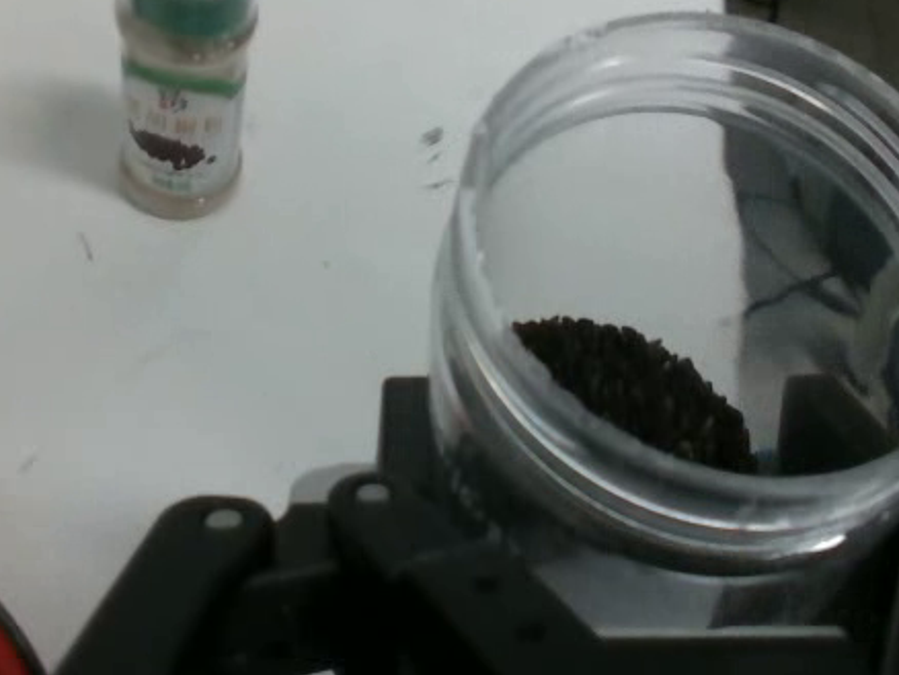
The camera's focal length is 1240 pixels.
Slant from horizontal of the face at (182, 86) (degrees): 88
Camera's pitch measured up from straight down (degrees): 31
